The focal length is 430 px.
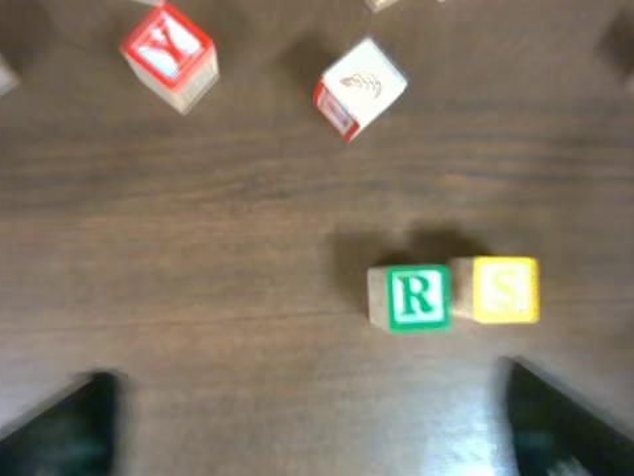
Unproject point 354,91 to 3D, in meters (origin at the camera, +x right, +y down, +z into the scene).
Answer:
(0.017, -0.069, 0.202)

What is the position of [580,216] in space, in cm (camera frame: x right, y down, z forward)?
(15.0, -1.2, 25.0)

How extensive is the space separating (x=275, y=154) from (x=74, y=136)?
10.2 centimetres

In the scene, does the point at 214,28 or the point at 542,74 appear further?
the point at 542,74

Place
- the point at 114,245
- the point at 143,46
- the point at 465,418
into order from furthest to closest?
the point at 465,418, the point at 114,245, the point at 143,46

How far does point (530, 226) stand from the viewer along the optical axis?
24.4 cm

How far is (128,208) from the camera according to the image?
0.21 meters

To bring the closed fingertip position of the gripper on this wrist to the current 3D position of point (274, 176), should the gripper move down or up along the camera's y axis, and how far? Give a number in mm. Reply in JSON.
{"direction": "up", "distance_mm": 66}

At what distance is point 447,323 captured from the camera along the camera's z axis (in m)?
0.20

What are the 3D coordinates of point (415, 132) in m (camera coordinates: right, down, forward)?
(0.054, -0.058, 0.238)

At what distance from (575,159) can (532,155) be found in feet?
0.09

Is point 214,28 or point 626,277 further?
point 626,277

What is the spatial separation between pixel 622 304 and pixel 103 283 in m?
0.28

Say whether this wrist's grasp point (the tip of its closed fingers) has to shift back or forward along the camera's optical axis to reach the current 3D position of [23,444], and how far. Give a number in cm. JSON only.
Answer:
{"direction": "back", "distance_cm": 3.0}

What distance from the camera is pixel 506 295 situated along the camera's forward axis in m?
0.21

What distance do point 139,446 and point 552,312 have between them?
0.23 metres

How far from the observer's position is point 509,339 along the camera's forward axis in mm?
239

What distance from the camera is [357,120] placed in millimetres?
204

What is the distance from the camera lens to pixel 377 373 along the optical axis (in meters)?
0.23

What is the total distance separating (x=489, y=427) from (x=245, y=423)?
131mm

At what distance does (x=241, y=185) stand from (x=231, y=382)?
0.10 metres

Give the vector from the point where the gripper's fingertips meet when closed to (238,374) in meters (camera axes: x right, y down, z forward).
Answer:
(-0.035, 0.036, 0.121)

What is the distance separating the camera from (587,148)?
25.3 cm

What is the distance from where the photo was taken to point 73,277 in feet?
0.68

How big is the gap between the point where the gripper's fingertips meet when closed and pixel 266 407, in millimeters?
134

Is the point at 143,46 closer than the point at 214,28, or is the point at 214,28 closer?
the point at 143,46

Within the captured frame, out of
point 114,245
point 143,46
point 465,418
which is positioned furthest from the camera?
point 465,418
